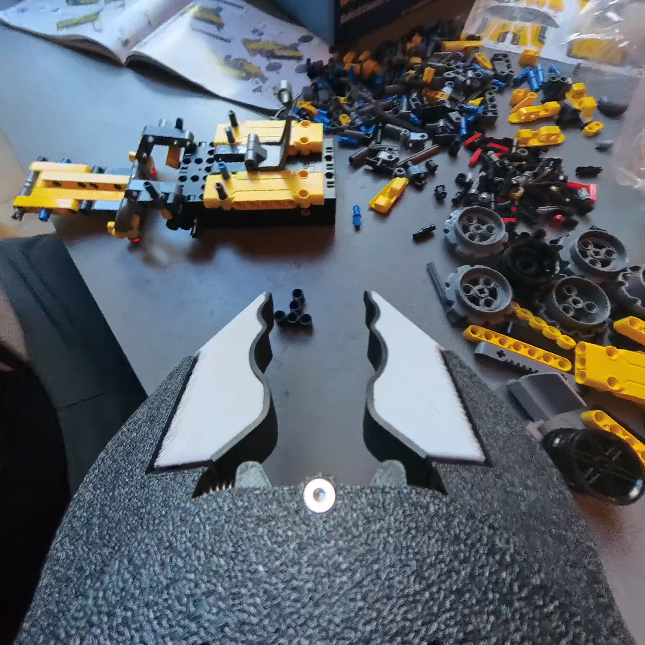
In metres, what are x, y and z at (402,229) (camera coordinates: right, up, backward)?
(0.057, 0.066, -0.192)

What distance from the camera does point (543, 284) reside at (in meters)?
0.155

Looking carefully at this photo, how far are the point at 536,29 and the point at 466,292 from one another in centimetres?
31.8

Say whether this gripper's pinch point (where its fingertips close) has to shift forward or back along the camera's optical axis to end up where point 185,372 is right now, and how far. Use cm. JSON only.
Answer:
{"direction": "back", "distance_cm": 6.8}

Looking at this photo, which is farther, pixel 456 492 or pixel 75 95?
pixel 75 95

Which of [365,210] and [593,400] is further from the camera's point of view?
[365,210]

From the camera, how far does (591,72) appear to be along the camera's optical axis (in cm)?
24.3

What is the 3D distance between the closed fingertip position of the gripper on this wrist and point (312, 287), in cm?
2.8

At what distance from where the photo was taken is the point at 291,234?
0.193 m

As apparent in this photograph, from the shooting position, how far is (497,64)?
0.242m

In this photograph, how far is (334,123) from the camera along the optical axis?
227 mm

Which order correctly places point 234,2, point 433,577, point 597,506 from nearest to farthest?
point 433,577
point 597,506
point 234,2

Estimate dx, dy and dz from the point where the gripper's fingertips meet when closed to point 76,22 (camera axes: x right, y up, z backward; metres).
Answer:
(-0.253, 0.296, -0.126)

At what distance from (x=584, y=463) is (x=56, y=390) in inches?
13.92

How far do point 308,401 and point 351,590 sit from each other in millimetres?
113

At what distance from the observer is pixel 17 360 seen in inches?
7.16

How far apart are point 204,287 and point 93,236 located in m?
0.097

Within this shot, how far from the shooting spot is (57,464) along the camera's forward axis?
20.6cm

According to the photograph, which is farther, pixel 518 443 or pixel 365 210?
pixel 365 210

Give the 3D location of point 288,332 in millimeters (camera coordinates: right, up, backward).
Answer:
(-21, -6, -168)

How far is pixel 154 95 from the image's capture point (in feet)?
0.821

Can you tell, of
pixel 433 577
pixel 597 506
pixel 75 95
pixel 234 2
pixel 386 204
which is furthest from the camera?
pixel 234 2

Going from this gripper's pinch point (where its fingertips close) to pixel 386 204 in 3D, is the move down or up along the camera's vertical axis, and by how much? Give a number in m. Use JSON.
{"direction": "up", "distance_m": 0.070}

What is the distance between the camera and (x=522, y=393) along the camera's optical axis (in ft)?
0.467

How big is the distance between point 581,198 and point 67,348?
426mm

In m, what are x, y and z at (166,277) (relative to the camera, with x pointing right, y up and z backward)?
(-0.106, 0.030, -0.183)

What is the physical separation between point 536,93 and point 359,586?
34.3cm
